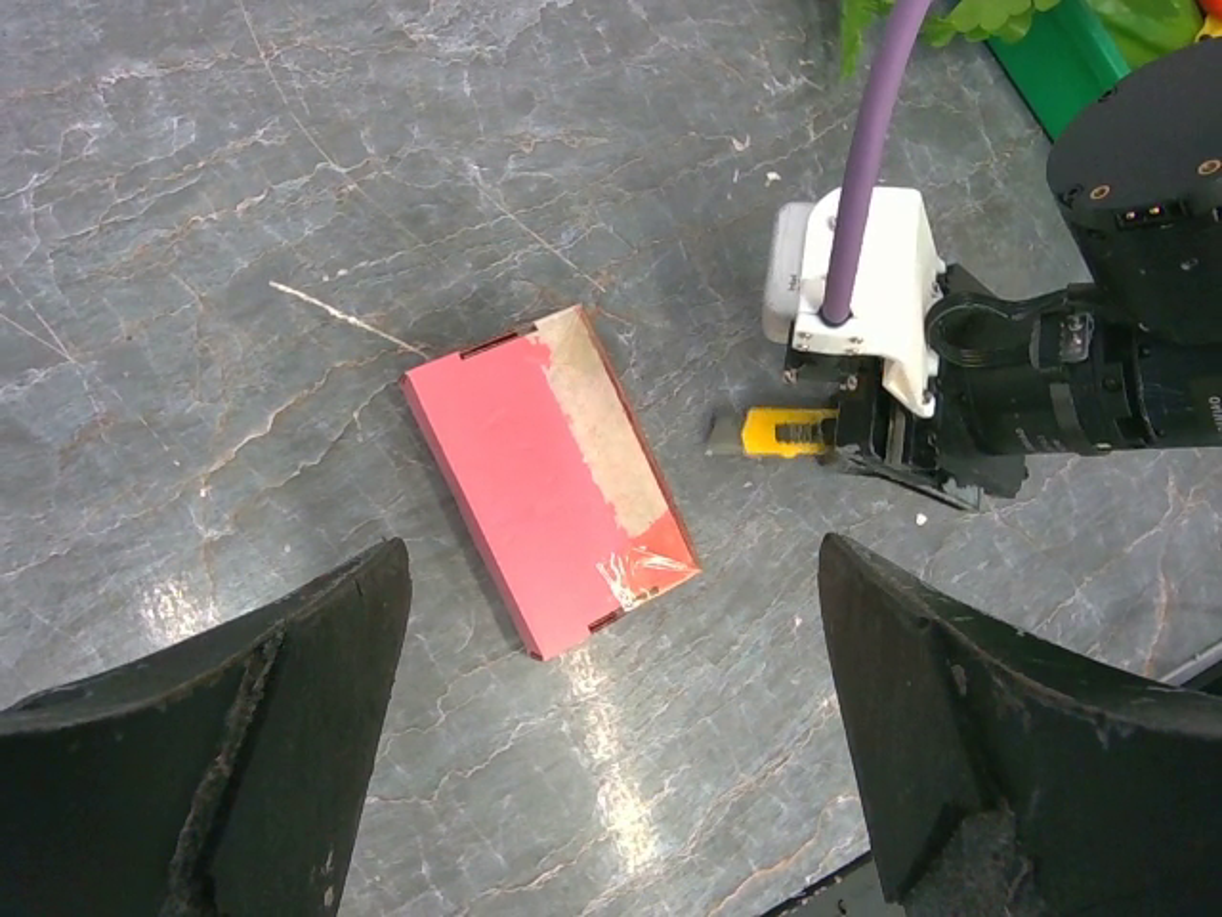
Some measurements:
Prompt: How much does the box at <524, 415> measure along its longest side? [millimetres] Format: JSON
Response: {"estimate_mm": 124}

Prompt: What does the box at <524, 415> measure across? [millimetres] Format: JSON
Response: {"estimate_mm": 82}

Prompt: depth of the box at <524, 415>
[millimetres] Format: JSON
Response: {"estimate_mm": 306}

